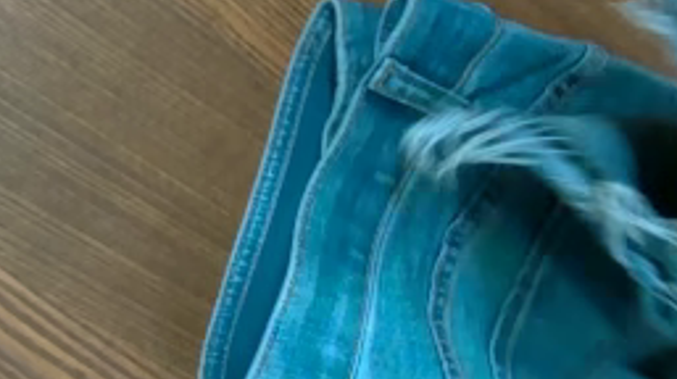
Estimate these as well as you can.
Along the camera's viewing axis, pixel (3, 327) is 29.7 cm out.
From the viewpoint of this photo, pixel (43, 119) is 30.3 cm away.
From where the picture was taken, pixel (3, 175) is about 29.7 cm away.
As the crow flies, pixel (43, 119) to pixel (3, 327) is 7.8 cm.
